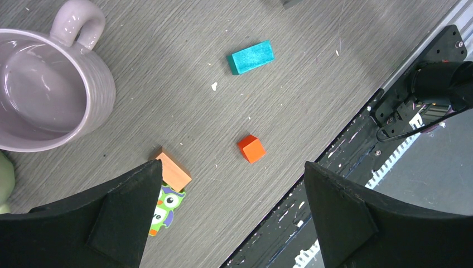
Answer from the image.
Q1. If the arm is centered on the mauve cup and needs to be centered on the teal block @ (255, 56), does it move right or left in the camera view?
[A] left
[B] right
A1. [B]

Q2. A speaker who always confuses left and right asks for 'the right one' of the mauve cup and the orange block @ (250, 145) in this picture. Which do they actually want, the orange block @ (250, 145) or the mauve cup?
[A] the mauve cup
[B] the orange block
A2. [A]

